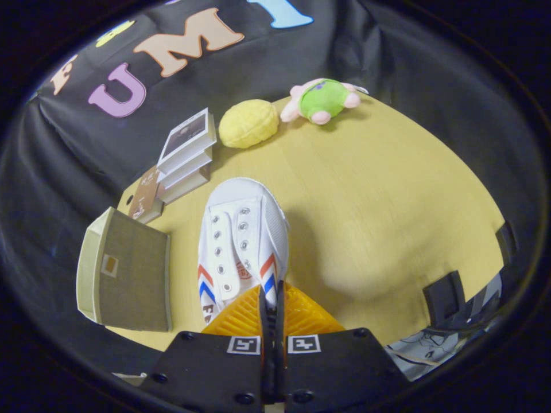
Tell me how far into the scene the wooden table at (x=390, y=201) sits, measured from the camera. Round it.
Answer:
That's 0.27 meters.
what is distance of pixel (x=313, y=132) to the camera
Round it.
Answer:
Depth: 0.42 meters.
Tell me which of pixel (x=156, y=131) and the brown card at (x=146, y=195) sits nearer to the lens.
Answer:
The brown card at (x=146, y=195) is nearer the lens.
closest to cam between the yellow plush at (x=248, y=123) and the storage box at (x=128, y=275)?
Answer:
the storage box
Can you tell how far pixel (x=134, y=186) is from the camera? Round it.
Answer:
The camera is 0.72 meters from pixel (x=134, y=186).
